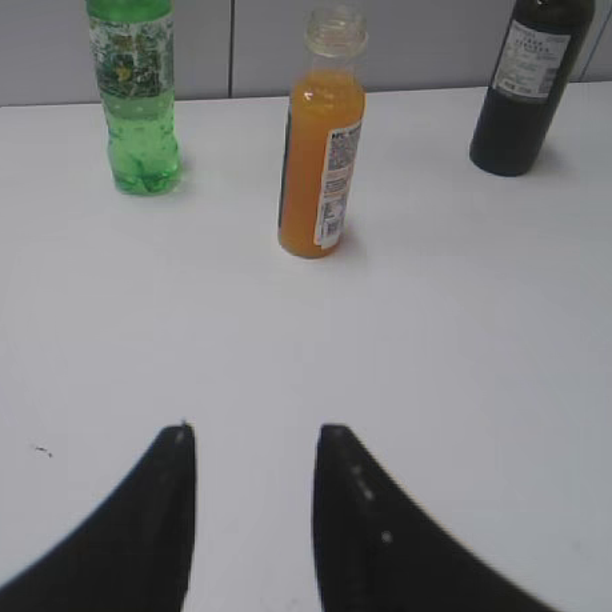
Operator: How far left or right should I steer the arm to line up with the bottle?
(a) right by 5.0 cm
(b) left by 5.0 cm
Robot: a
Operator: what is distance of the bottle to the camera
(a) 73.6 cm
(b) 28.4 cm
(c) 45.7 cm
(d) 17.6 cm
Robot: c
